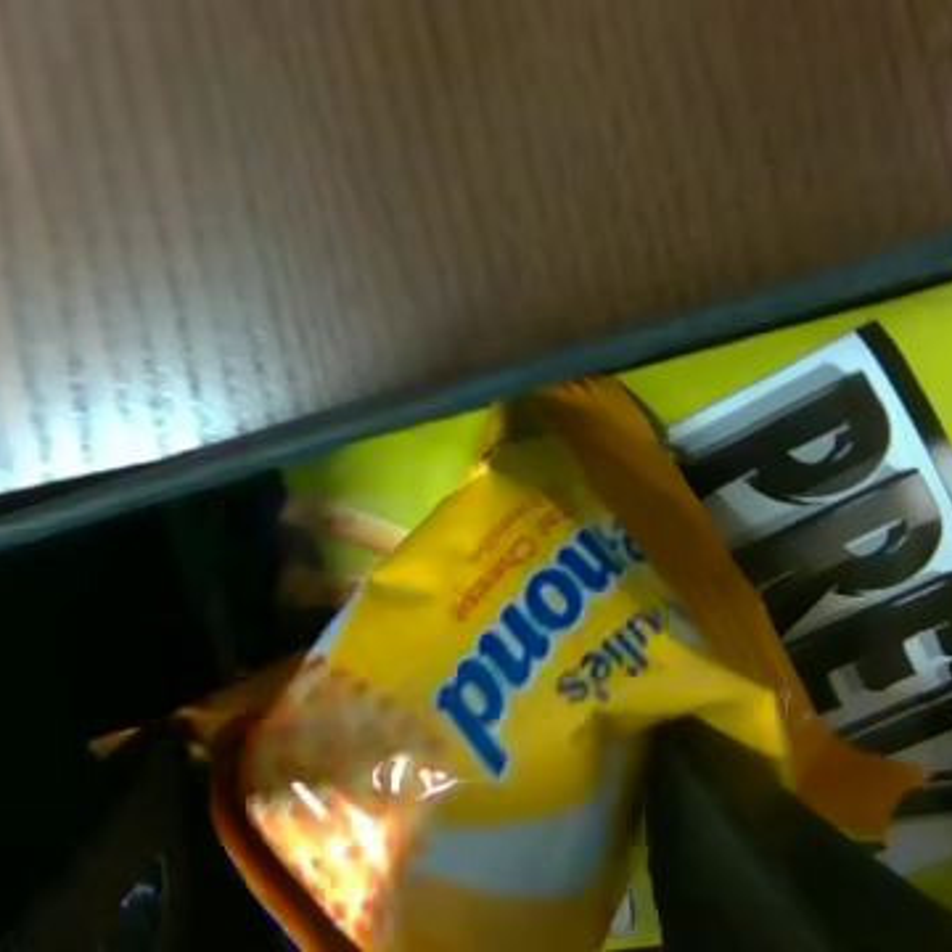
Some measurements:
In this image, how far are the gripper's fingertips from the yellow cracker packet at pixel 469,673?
2.1 cm
